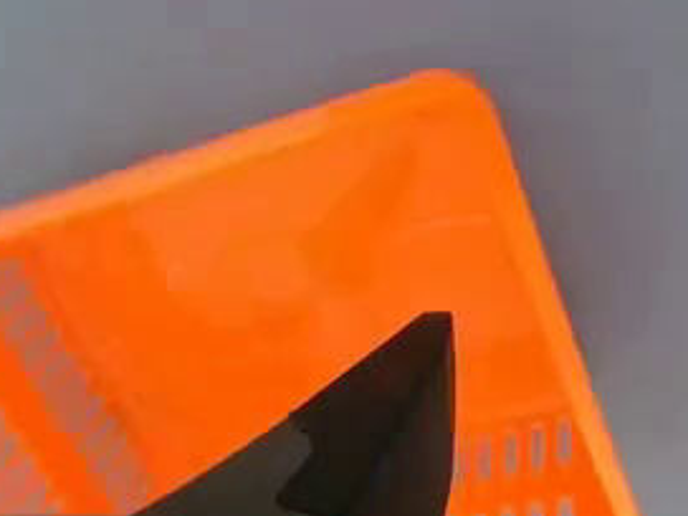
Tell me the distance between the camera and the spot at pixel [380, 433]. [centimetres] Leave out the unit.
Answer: 7.3
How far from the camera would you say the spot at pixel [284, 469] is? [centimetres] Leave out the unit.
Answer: 6.8
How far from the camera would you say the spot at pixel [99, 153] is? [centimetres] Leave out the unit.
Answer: 22.0
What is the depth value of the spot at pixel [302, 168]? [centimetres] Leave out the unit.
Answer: 20.6
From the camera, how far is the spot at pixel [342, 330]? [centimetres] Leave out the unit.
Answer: 22.6
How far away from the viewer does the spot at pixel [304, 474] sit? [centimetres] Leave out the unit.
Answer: 6.7
